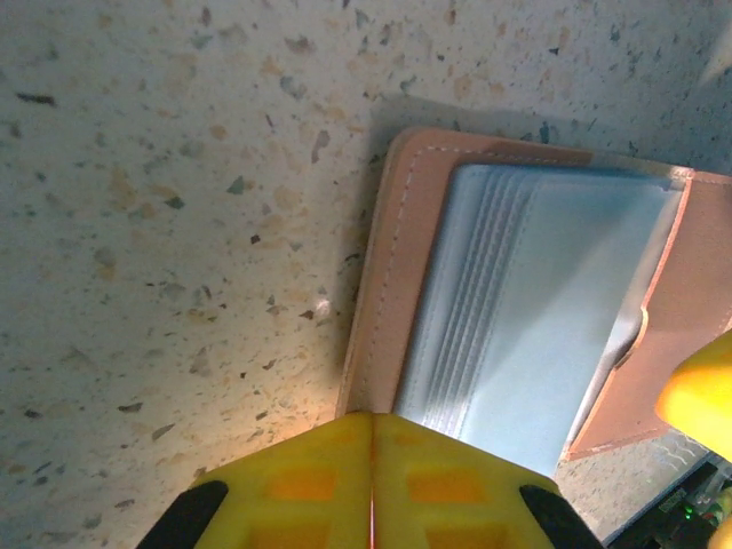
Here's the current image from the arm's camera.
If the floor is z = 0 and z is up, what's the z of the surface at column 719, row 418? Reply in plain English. Measured up from the floor, the surface at column 719, row 418 is at 4.4 cm.
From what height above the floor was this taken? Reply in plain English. The camera is 6.1 cm above the floor.
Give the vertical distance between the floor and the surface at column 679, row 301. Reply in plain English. Relative to the floor, the height of the surface at column 679, row 301 is 1.6 cm.
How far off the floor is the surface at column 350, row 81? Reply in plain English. Relative to the floor, the height of the surface at column 350, row 81 is 0.0 cm.
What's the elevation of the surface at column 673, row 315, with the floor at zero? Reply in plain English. Measured up from the floor, the surface at column 673, row 315 is at 1.6 cm.
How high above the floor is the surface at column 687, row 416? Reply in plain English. The surface at column 687, row 416 is 3.9 cm above the floor.
